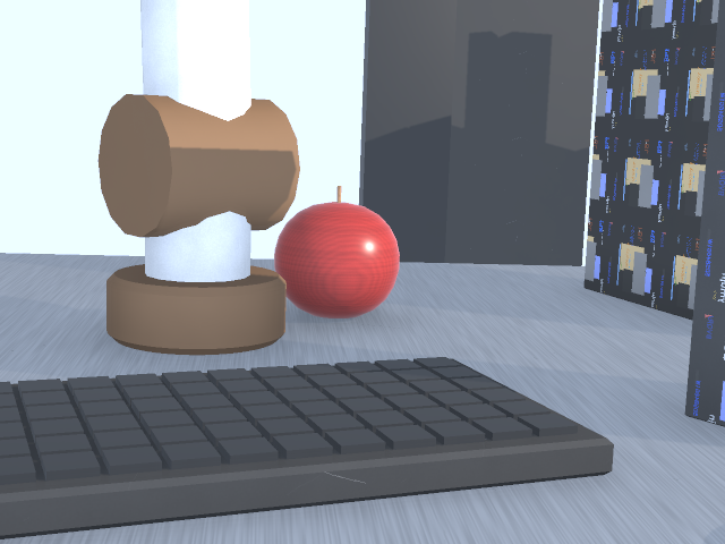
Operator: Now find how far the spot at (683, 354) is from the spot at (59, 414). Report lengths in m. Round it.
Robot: About 0.36 m.
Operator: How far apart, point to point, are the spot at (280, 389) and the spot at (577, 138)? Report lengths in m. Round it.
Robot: About 2.39 m.
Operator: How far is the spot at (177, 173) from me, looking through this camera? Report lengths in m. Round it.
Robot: About 0.54 m.
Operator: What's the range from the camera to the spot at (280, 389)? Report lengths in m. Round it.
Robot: About 0.44 m.
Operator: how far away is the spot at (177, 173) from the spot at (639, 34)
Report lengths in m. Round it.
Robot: About 0.37 m.
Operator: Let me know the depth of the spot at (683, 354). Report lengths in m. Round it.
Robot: About 0.60 m.
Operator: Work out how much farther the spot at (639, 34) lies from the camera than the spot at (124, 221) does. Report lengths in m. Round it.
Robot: About 0.17 m.
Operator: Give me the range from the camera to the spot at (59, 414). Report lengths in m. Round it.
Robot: About 0.39 m.
